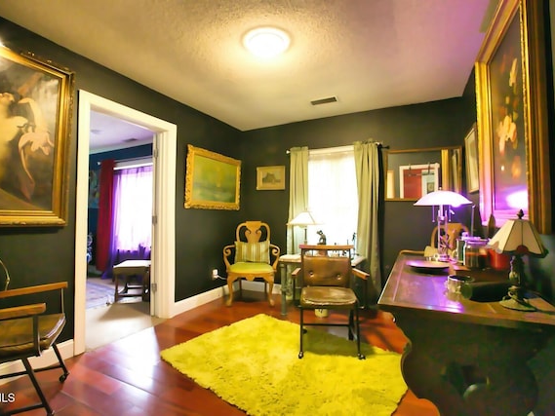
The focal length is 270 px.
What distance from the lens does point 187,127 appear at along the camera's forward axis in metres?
3.39

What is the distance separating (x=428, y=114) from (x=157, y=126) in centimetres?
314

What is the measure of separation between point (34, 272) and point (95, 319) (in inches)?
51.8

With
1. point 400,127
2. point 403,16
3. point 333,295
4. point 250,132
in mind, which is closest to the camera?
point 403,16

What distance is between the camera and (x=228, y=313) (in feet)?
10.5

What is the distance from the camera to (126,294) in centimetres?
393

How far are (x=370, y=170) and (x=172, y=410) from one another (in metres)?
3.01

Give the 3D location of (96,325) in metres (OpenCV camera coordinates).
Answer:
(-1.92, 1.25, 2.86)

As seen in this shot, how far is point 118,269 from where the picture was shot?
148 inches

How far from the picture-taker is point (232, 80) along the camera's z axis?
2.74 metres

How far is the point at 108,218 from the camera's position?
5281mm

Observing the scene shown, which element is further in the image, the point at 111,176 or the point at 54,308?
the point at 111,176

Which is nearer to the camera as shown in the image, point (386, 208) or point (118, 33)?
point (118, 33)

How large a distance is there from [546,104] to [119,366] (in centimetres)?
299

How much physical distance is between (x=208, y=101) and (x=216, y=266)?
2188mm

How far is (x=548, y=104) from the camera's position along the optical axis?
1117 millimetres

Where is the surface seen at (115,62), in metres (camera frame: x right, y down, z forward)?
(-1.44, -1.29, 2.40)

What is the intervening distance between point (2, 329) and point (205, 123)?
9.38ft

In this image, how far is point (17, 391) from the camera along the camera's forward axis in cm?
177

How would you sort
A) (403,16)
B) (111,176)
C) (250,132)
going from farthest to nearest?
1. (111,176)
2. (250,132)
3. (403,16)

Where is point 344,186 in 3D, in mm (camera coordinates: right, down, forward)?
(905, -290, 3662)

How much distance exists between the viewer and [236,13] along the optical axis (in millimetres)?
1815

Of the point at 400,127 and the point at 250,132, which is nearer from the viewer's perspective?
the point at 400,127
